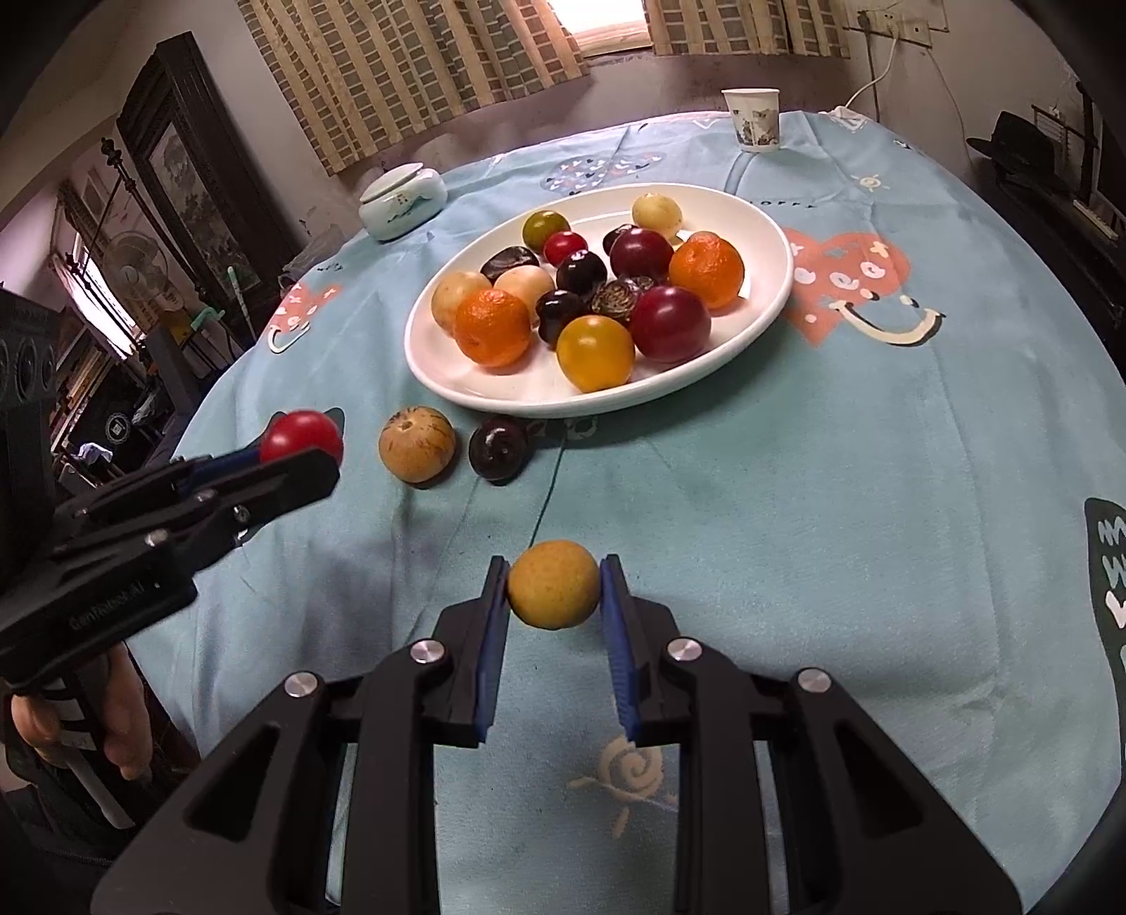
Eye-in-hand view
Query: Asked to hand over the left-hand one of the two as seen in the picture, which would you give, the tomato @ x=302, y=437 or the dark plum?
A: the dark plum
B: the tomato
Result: B: the tomato
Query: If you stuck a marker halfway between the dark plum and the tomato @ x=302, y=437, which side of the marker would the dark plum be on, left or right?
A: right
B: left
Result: A: right
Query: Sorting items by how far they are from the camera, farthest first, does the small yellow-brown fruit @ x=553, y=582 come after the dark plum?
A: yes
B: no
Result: A: yes
